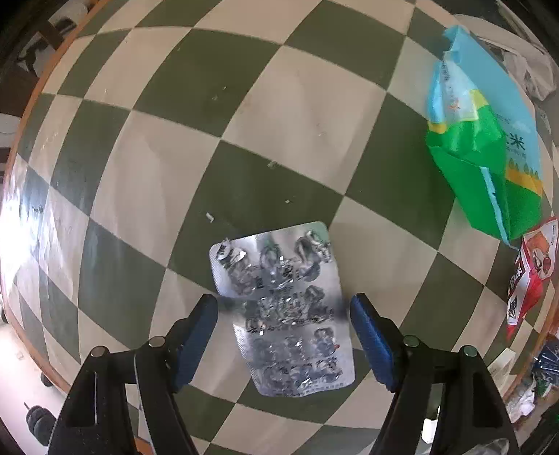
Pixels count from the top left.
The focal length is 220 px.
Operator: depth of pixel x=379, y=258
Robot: 11.5 centimeters
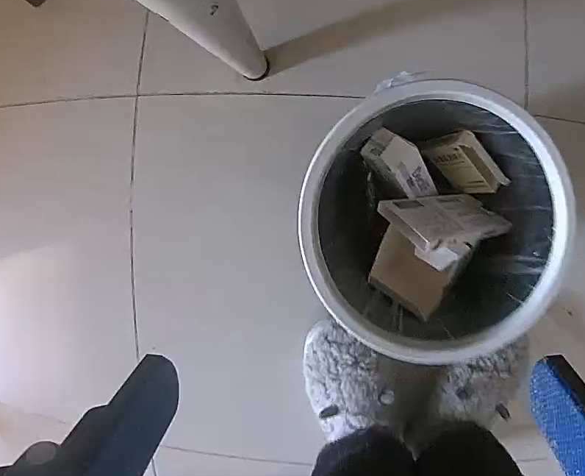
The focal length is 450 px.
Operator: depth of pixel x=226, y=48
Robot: 44.4 centimeters
